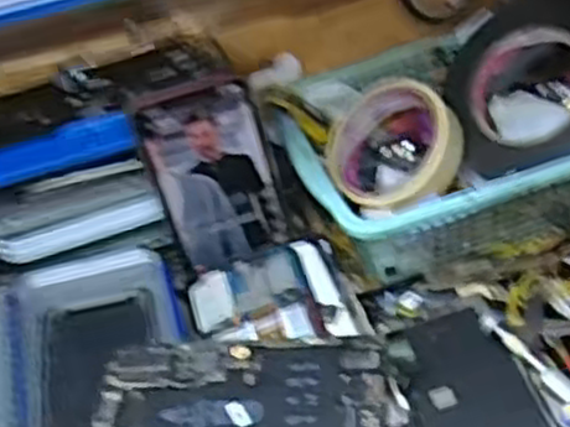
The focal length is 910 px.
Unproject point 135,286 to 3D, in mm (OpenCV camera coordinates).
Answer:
(-92, 47, 589)

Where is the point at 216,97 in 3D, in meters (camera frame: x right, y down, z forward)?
(-0.039, -0.069, 0.562)

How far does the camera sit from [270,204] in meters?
0.602

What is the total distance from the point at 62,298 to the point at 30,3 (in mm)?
178

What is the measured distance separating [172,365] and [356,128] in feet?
0.730

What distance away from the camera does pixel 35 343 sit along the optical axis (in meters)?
0.565

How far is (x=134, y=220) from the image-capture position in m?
0.602

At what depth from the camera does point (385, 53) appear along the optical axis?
691 millimetres

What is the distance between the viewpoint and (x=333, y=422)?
1.548ft

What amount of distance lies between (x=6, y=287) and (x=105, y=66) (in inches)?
6.08

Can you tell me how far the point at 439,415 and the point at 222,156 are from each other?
0.211 m

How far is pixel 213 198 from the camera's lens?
0.591 m

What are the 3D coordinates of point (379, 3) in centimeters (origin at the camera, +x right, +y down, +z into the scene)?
(7.0, -15.2, 66.8)

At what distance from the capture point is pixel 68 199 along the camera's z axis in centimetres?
59.9

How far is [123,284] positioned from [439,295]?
0.200 m

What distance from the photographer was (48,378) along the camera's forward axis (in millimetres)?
544

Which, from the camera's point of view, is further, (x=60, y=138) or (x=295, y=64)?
(x=295, y=64)

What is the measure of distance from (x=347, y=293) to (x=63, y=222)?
18.7 centimetres

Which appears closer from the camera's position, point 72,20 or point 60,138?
point 60,138

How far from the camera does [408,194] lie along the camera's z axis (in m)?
0.597
